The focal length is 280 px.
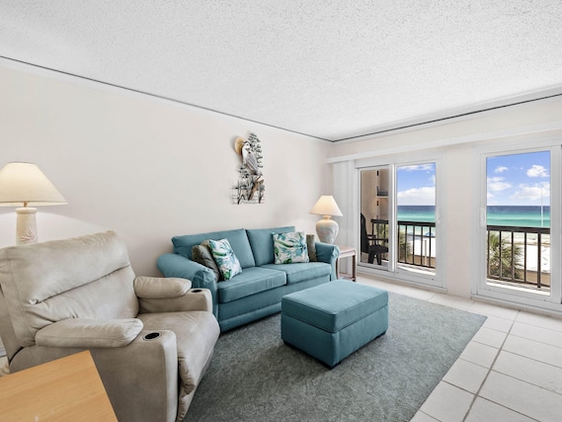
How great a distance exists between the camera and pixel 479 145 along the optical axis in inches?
141

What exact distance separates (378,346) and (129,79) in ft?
10.8

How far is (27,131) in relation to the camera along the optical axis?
7.59 feet

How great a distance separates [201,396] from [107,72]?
2709 mm

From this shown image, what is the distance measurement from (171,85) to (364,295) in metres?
2.68

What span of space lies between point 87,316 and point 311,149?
3.99 m

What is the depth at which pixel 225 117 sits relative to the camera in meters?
3.63

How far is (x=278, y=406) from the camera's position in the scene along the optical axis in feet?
5.61

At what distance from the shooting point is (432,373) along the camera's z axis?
2072mm

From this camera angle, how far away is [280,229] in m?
3.95

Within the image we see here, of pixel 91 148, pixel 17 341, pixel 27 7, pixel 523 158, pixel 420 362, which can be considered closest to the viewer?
pixel 17 341

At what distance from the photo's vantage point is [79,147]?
257 centimetres

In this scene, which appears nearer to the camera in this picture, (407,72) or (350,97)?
(407,72)

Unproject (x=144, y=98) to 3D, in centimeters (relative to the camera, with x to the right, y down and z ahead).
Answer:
(-144, -119, 295)

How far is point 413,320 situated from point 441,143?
231cm

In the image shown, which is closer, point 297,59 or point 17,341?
point 17,341

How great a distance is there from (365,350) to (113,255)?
211 cm

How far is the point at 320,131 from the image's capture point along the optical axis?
451 cm

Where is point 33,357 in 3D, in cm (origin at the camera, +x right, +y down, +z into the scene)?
(-119, 70, 134)

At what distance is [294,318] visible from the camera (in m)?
2.33

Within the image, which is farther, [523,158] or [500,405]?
[523,158]

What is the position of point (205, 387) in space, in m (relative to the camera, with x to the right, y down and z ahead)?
(-0.50, 1.17, 1.86)

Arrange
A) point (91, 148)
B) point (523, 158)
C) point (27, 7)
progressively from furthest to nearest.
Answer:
1. point (523, 158)
2. point (91, 148)
3. point (27, 7)
